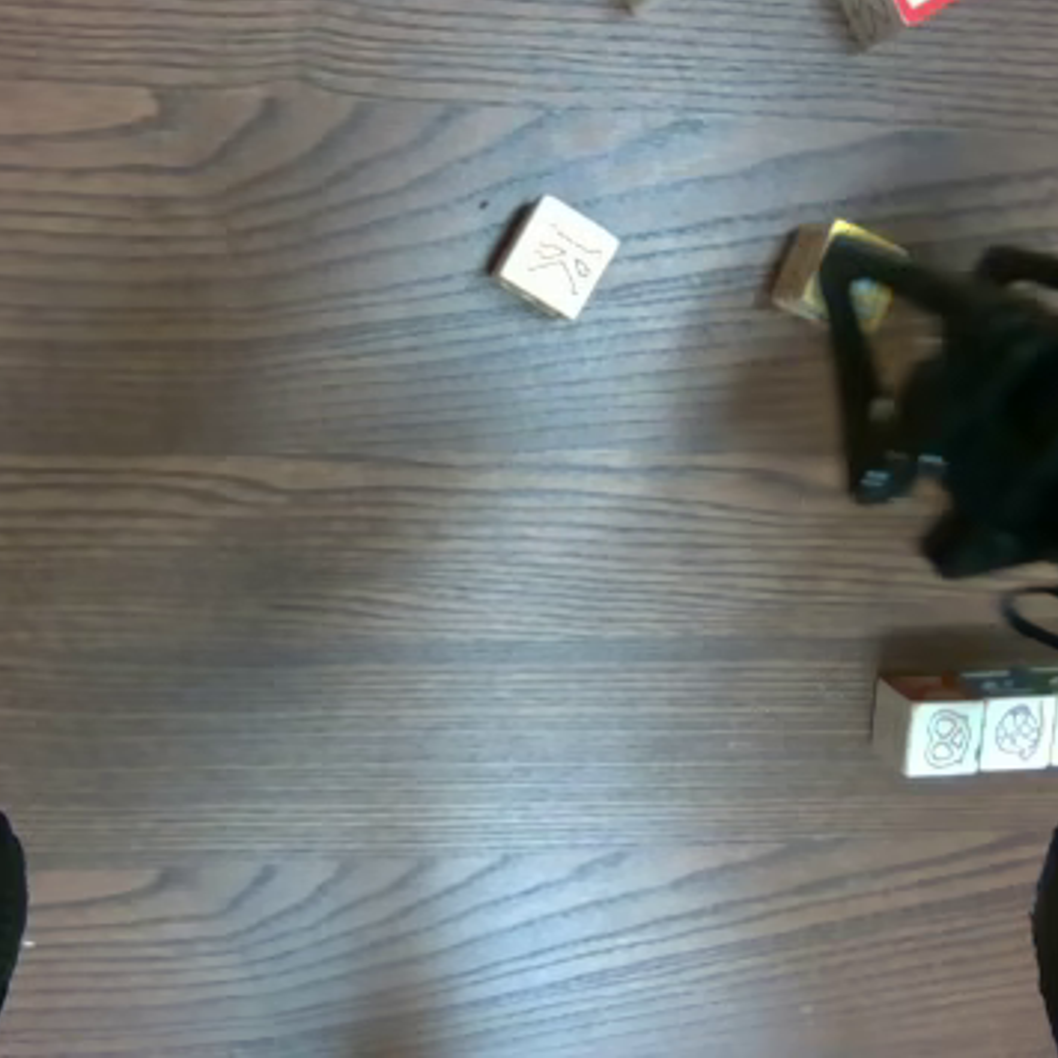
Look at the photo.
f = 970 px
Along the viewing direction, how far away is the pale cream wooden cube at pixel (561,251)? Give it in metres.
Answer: I'd estimate 0.315 m.
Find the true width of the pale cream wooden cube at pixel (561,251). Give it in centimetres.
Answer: I'd say 3.0 cm.
